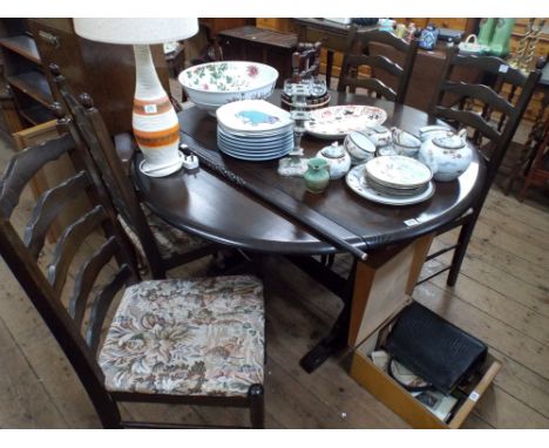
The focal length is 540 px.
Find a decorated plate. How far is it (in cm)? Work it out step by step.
Pixel: (378, 196)
Edge pixels: (345, 180), (428, 198)
Size in pixels = sqrt((428 - 345)^2 + (198 - 180)^2) = 85 px
True size: about 23.4 cm
Depth = focal length * true size / size in pixels = 540 * 23.4 / 85 = 148.7 cm
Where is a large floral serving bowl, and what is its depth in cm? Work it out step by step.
Pixel: (228, 82)
Edge pixels: (183, 87), (277, 77)
Size in pixels = sqrt((277 - 183)^2 + (87 - 77)^2) = 95 px
True size: about 33.4 cm
Depth = focal length * true size / size in pixels = 540 * 33.4 / 95 = 189.9 cm
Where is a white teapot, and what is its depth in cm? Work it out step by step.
Pixel: (446, 154)
Edge pixels: (426, 164), (467, 144)
Size in pixels = sqrt((467 - 426)^2 + (164 - 144)^2) = 46 px
True size: about 12.6 cm
Depth = focal length * true size / size in pixels = 540 * 12.6 / 46 = 147.9 cm
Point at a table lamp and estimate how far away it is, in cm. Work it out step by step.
Pixel: (148, 83)
Edge pixels: (131, 19), (168, 174)
Size in pixels = sqrt((168 - 131)^2 + (174 - 19)^2) = 159 px
True size: about 43.6 cm
Depth = focal length * true size / size in pixels = 540 * 43.6 / 159 = 148.1 cm
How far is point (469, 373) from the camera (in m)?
1.671
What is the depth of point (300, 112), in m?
1.519
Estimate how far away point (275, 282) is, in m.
2.176
